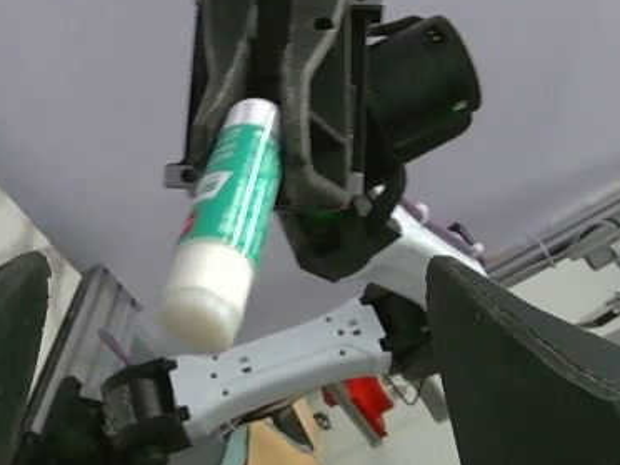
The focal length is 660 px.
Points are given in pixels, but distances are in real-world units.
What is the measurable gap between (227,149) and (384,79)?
0.180 m

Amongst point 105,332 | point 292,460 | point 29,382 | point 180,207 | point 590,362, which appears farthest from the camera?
point 292,460

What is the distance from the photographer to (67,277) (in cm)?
80.7

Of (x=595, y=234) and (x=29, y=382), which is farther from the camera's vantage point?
(x=595, y=234)

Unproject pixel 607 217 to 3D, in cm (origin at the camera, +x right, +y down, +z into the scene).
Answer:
(37.6, -2.0, 85.4)

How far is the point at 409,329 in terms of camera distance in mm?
595

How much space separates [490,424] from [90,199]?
2.577 ft

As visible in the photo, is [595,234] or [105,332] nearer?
[105,332]

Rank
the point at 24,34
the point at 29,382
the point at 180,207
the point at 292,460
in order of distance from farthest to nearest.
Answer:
1. the point at 292,460
2. the point at 180,207
3. the point at 24,34
4. the point at 29,382

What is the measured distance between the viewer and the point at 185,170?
0.261 metres

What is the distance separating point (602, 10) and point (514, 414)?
78.1 cm

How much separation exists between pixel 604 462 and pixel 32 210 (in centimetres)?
84.5

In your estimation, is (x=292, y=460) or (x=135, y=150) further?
(x=292, y=460)

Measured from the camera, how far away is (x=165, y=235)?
2.825 ft

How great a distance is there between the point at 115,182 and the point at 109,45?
17.6 cm

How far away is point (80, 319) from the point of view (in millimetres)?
777

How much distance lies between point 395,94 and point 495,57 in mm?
500

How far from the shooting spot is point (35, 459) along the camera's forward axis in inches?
23.15

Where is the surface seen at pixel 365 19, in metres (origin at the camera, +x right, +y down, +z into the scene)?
(0.023, -0.089, 0.269)

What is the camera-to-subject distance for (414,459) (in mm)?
2766

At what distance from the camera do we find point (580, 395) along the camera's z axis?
0.256 feet

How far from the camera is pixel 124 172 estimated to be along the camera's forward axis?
2.659 feet

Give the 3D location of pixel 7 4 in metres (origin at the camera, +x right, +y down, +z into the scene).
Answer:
(-0.342, -0.258, 0.698)
